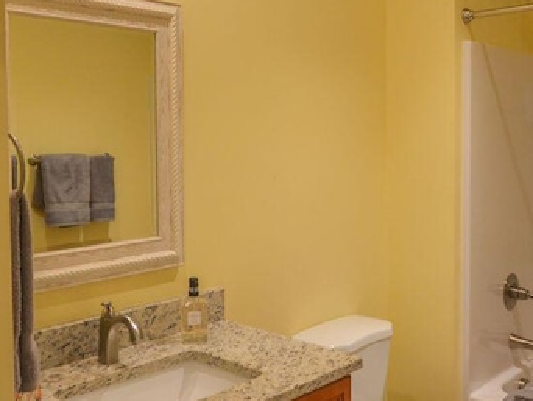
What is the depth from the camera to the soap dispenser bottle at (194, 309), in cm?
177.9
